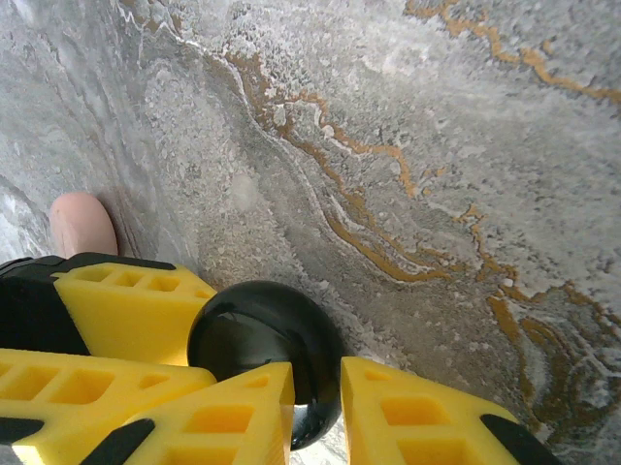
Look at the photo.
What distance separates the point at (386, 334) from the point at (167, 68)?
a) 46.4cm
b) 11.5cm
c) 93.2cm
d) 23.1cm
b) 11.5cm
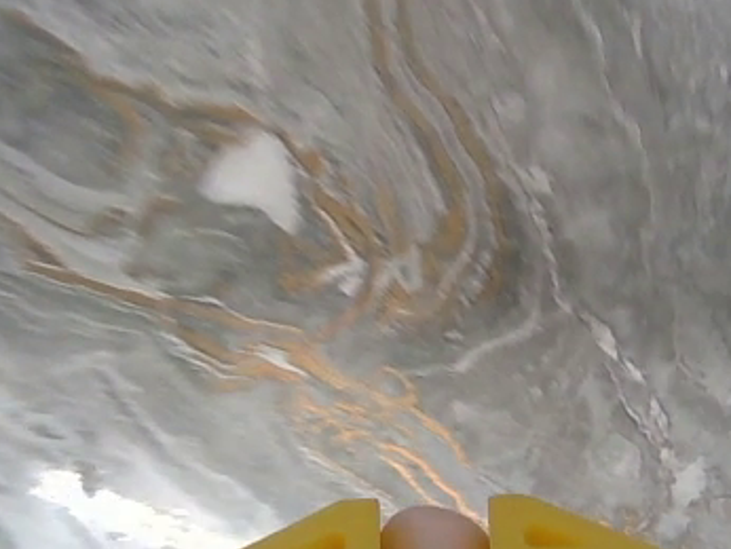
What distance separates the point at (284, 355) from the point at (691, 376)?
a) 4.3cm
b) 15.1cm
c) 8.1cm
c) 8.1cm
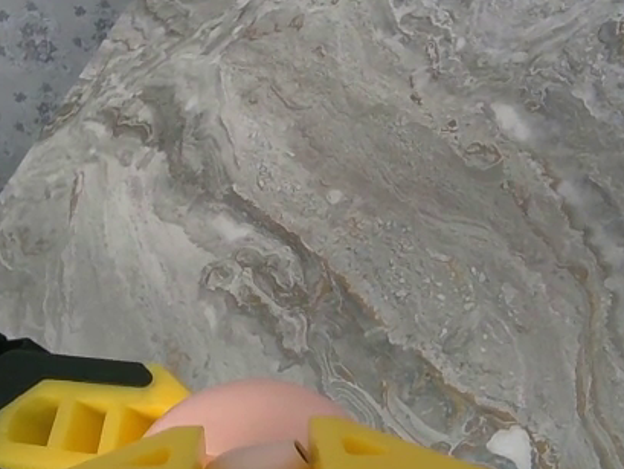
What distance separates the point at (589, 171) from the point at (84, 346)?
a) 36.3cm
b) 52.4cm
a) 36.3cm
